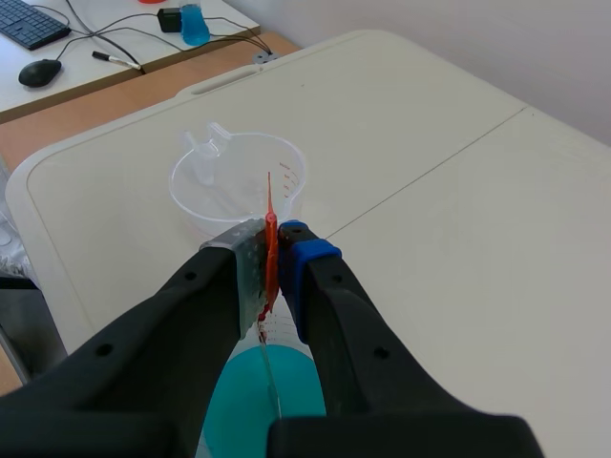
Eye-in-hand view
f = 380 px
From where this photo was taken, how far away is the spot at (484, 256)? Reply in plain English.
I'd estimate 0.327 metres.
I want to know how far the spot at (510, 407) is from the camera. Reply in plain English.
Roughly 0.253 metres from the viewpoint.
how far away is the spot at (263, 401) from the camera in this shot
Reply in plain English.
Close to 0.231 metres.
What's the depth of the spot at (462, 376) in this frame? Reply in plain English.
Roughly 0.265 metres.
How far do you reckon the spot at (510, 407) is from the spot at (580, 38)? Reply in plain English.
Close to 0.511 metres.
